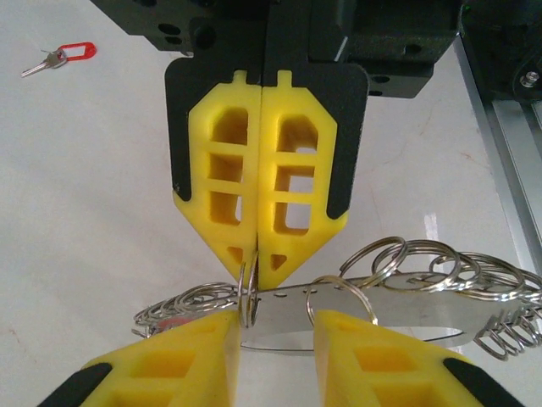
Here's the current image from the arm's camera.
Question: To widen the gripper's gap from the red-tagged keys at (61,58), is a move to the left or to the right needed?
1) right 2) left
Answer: 1

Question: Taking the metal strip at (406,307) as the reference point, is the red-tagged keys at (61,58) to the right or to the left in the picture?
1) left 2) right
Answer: 1

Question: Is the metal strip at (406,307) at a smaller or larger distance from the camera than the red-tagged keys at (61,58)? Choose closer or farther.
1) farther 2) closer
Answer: 2

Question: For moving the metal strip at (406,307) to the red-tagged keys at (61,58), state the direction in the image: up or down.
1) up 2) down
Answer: 1

